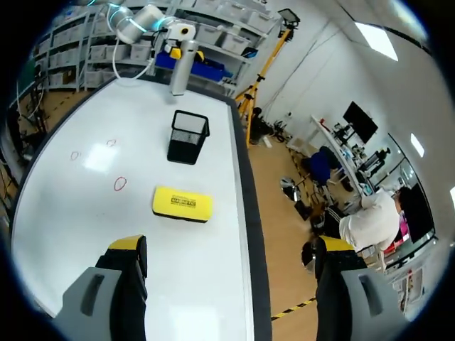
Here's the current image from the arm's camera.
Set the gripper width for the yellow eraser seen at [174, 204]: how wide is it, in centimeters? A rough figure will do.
roughly 5 centimeters

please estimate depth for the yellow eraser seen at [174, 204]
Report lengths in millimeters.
roughly 250 millimeters

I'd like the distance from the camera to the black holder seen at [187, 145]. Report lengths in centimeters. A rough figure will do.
roughly 30 centimeters

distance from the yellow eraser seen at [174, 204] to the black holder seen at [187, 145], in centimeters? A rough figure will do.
roughly 13 centimeters

